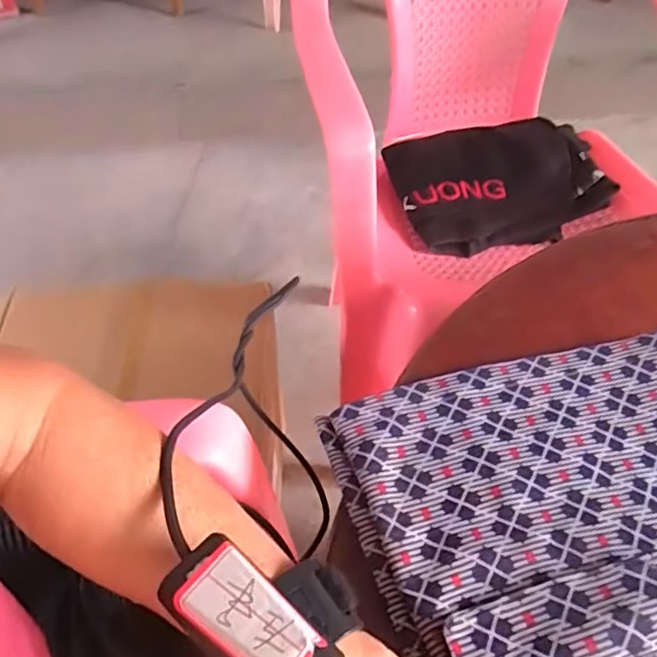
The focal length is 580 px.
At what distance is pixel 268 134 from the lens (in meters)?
1.365

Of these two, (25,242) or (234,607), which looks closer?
(234,607)

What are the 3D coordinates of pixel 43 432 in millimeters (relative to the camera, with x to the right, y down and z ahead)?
(-125, 46, 257)

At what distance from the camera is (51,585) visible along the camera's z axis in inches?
10.92

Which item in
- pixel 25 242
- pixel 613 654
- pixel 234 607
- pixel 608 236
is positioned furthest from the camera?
pixel 25 242

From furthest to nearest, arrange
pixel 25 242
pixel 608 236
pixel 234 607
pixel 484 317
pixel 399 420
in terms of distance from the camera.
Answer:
pixel 25 242, pixel 608 236, pixel 484 317, pixel 399 420, pixel 234 607

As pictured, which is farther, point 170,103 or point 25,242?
point 170,103

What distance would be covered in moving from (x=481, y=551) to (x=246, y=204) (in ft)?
3.593

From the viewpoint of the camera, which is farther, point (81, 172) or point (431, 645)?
point (81, 172)

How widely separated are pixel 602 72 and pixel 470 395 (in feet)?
4.895

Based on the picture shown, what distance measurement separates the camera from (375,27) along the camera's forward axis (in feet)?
5.276

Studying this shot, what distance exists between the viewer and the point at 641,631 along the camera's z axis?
11.86 inches

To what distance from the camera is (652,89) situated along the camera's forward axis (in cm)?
153.1

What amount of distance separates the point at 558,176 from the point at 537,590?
0.579 m

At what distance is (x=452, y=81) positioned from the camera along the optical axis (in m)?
0.835

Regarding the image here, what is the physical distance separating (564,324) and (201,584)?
0.340 metres

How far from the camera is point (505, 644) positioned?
298 mm

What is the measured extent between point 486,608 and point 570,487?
97 millimetres

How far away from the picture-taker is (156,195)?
4.260ft

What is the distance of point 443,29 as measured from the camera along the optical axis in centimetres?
77.9

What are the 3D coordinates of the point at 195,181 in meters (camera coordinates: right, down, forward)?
(-0.298, -0.332, 1.316)

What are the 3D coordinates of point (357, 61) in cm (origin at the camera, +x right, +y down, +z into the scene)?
(8.0, -73.6, 161.0)

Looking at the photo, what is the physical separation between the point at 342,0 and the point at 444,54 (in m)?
0.995
